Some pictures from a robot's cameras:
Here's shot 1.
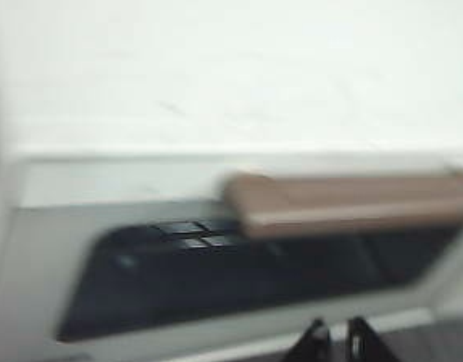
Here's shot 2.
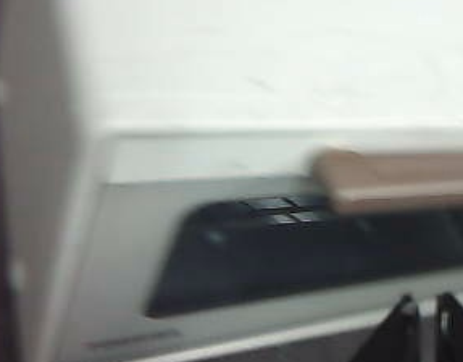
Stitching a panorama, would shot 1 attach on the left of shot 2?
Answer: no
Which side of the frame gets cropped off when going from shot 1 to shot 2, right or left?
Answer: right
